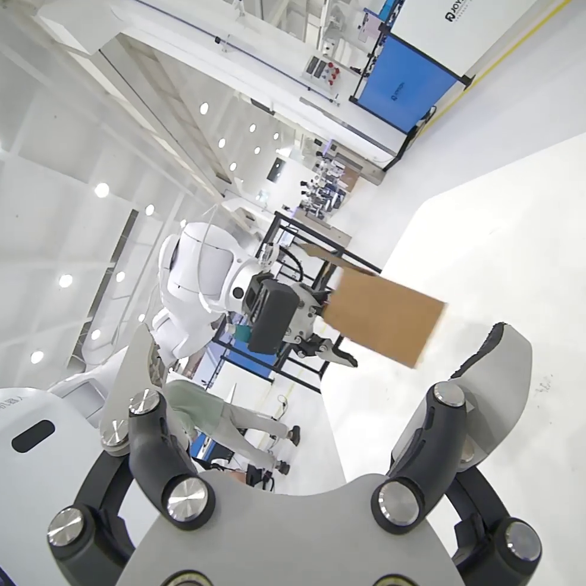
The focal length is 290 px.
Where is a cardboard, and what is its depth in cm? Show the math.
Position in the image: (385, 317)
Endpoints: (346, 337), (374, 274)
Size in pixels = sqrt((374 - 346)^2 + (337 - 274)^2) = 69 px
Actual size ≈ 7.7 cm
Depth = focal length * actual size / size in pixels = 290 * 7.7 / 69 = 32.4 cm
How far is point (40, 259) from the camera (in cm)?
377.5
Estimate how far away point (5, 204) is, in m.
3.08
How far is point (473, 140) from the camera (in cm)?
215.8
